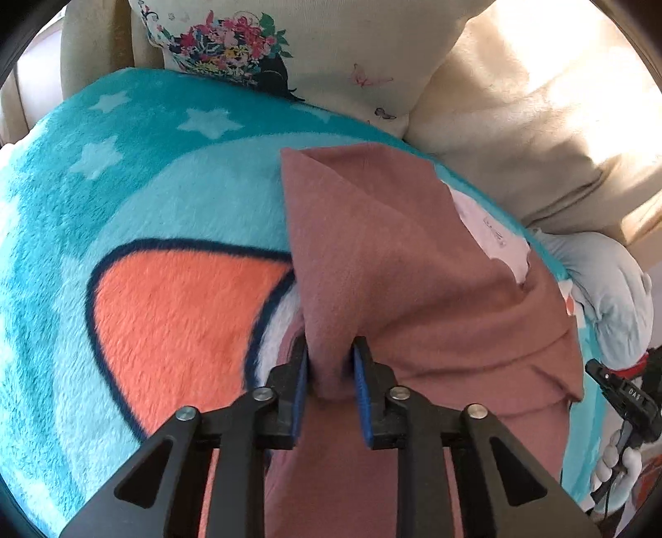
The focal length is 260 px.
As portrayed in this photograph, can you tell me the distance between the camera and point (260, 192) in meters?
0.160

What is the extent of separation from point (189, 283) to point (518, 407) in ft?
0.836

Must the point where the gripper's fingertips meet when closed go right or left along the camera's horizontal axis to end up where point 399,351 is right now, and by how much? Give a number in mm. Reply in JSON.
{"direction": "right", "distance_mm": 40}

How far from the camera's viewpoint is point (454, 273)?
157 millimetres

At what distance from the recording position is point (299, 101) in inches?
8.57

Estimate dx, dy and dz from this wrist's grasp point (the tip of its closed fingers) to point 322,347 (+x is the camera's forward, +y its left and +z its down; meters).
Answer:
(-0.021, 0.003, -0.004)

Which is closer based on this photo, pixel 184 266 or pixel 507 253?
pixel 184 266

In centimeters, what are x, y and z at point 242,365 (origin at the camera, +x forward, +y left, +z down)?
(11.5, 4.3, 4.3)

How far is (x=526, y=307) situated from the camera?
193 millimetres

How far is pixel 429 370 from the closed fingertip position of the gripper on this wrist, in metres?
0.066

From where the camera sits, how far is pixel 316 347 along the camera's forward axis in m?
0.109

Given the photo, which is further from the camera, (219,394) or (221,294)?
(221,294)

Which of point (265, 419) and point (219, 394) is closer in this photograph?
point (265, 419)

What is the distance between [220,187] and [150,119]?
0.398 feet

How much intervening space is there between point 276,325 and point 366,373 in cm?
5.8

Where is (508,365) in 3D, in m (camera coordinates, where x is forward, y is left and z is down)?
(0.165, -0.149, 0.073)

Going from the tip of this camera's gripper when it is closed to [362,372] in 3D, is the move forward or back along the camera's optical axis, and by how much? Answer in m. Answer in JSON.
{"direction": "back", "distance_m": 0.038}

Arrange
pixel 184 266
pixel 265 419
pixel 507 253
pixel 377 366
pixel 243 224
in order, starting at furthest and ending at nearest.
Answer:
1. pixel 507 253
2. pixel 243 224
3. pixel 184 266
4. pixel 377 366
5. pixel 265 419

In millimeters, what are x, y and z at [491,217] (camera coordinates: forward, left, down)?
(251, -191, -71)

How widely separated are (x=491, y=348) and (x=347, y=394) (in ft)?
0.401

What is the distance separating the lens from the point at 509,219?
290 mm

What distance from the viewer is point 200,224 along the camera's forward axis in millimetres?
136

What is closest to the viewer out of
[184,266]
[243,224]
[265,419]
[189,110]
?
[265,419]

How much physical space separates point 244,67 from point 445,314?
27.3cm

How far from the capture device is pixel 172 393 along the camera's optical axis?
0.096 metres

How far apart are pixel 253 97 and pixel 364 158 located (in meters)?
0.138

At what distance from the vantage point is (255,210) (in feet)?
0.503
